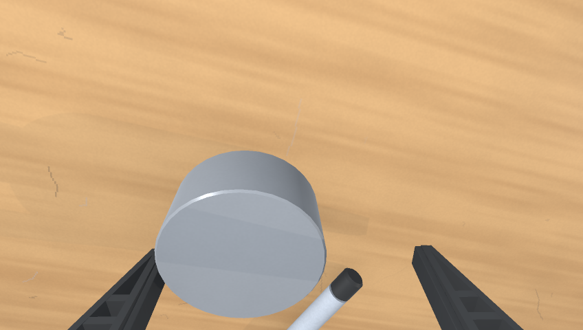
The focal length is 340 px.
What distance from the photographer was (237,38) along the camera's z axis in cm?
9.3

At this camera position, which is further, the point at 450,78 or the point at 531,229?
the point at 531,229

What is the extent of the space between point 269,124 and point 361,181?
3.7 cm

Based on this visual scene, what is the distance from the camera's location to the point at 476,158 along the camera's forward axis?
115 mm

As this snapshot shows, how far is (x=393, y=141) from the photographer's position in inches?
4.35

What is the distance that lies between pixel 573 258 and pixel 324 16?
141 millimetres

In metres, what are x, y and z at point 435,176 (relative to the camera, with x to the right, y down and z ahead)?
(0.050, 0.004, 0.118)

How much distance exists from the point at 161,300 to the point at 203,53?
0.102 m

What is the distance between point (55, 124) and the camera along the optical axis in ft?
0.335

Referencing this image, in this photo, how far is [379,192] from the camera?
12.0cm

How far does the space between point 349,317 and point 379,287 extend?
2.1 cm

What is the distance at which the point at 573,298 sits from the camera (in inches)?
5.97

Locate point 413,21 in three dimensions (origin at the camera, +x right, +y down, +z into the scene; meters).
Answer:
(0.033, -0.039, 0.093)

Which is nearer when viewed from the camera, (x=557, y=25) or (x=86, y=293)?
(x=557, y=25)

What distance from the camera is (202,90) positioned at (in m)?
0.100

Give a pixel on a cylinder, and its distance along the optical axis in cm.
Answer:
[242,236], 9.5 cm

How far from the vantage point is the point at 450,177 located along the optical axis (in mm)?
118
